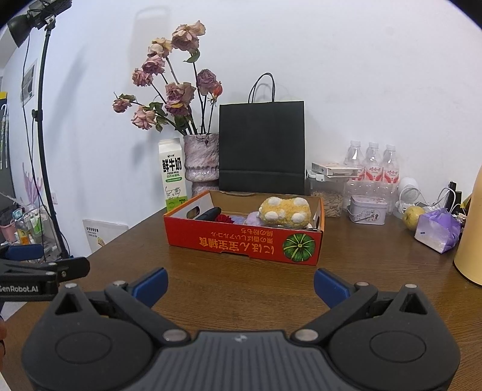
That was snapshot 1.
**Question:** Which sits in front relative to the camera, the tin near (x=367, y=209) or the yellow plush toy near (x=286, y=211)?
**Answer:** the yellow plush toy

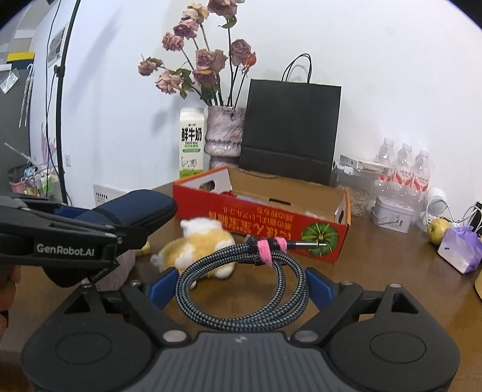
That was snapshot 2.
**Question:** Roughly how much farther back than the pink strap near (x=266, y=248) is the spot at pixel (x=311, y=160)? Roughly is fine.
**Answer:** about 39 centimeters

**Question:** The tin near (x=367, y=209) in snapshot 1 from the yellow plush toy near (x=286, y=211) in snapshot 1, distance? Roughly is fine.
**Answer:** about 29 centimeters

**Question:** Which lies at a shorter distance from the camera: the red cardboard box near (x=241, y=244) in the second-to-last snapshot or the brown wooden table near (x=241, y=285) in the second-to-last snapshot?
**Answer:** the brown wooden table

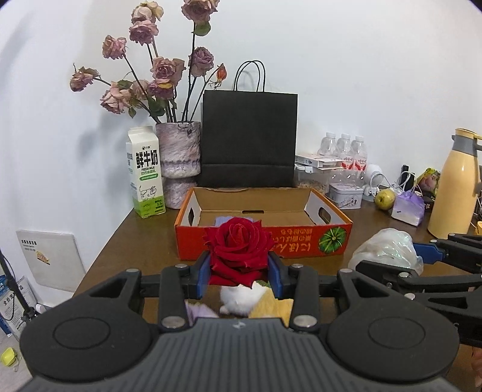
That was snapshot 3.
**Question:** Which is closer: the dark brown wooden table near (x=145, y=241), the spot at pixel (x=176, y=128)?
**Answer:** the dark brown wooden table near (x=145, y=241)

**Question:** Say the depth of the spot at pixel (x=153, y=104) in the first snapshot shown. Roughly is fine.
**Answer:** about 60 centimeters

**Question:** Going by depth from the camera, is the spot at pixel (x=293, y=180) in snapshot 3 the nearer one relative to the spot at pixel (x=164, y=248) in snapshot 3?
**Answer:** nope

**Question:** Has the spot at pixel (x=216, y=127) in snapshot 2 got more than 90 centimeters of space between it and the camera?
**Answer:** nope

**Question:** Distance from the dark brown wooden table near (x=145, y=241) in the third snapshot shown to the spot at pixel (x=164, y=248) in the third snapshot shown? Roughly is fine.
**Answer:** about 6 centimeters

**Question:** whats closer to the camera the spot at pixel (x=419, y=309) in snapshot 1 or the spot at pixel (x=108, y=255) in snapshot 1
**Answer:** the spot at pixel (x=419, y=309) in snapshot 1

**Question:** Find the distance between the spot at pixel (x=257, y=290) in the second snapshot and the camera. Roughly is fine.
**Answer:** about 27 centimeters

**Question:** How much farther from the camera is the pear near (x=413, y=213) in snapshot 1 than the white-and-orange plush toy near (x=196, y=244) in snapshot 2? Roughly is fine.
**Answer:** 21 centimeters

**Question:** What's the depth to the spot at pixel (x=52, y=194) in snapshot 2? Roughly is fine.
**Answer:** about 125 centimeters

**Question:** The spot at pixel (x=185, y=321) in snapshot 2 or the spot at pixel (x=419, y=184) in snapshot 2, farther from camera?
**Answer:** the spot at pixel (x=419, y=184) in snapshot 2

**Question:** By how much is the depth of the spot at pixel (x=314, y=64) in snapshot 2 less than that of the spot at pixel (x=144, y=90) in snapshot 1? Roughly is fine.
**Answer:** 21 centimeters

